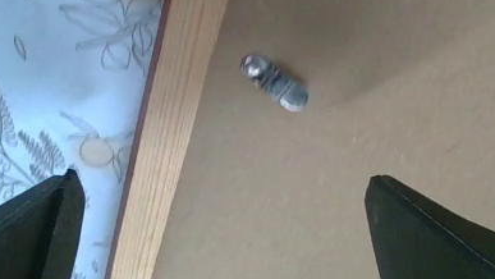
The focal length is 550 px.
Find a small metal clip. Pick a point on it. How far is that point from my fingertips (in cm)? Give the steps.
Where the fingertips would meet: pixel (223, 181), depth ≈ 14.9 cm
Small metal clip: pixel (271, 79), depth ≈ 17.5 cm
Forward = object depth − fingertip depth = 17.5 − 14.9 = 2.6 cm
Right of the fingertips ≈ 1.5 cm
Down from the fingertips ≈ -2.9 cm
Total distance = √(forward² + right² + down²) = √(2.6² + 1.5² + (-2.9)²) = 4.2 cm
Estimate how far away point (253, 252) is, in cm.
21.6
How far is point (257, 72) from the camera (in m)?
0.17
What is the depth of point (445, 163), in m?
0.20
